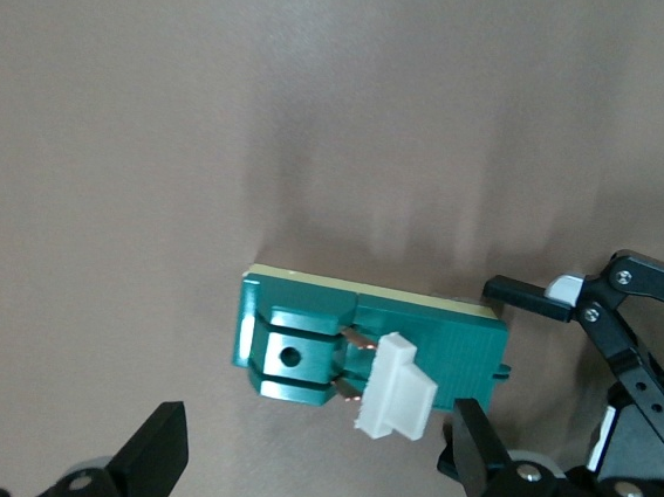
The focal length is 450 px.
Q: What would a ruler say the lever near (395, 402) is, lengthwise? Roughly is fine. Use a full sentence.
A: The physical length of the lever near (395, 402) comes to roughly 4 centimeters.
Q: I'd like the distance from the camera to the lever near (395, 402). Roughly is fine. Use a full sentence.
A: From the viewpoint of this photo, the lever near (395, 402) is 16 centimeters away.
Q: Determine whether the lever near (395, 402) is narrower than 5.7 centimeters.
A: yes
